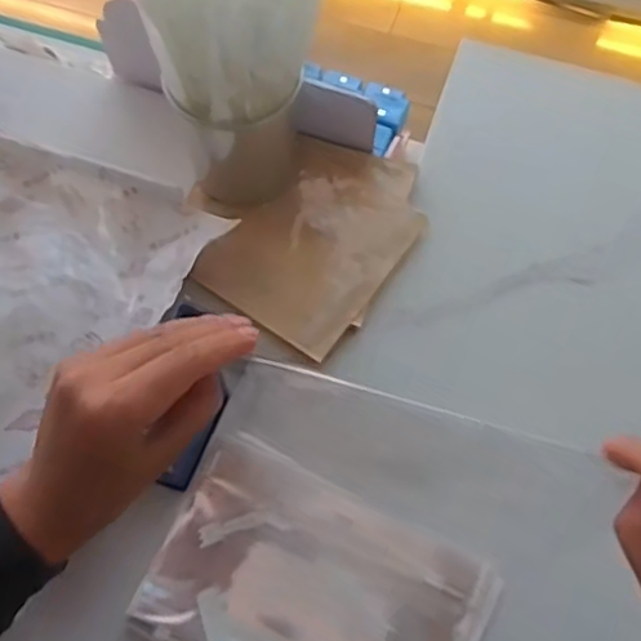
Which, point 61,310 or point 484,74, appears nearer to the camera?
point 61,310

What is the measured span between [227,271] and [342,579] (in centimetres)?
27.7

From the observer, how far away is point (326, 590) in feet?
1.962

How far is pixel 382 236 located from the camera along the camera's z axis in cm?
70.5

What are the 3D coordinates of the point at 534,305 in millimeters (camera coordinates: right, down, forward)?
(187, -16, 680)

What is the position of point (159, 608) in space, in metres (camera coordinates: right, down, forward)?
(-0.122, 0.212, 0.576)

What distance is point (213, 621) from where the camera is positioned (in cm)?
57.9

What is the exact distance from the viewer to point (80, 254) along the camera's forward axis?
675 mm

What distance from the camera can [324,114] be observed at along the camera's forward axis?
2.263 feet

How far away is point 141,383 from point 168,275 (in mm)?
319

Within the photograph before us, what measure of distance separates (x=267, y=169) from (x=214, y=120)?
114 mm

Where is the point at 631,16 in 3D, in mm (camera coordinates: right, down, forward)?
(803, -796, 1954)

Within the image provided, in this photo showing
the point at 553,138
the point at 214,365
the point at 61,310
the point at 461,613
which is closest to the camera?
the point at 214,365

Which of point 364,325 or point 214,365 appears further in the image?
point 364,325

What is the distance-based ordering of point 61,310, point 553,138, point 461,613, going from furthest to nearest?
1. point 553,138
2. point 61,310
3. point 461,613

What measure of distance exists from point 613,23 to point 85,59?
154.9cm

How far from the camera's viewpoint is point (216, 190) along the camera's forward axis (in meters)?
0.708

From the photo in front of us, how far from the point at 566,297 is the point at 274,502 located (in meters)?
0.310

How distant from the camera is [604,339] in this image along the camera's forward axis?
2.149 ft

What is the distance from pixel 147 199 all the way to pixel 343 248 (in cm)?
18.9

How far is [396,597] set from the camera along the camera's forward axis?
0.598 m

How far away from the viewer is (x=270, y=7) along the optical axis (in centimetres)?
50.4

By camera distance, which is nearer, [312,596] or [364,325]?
[312,596]
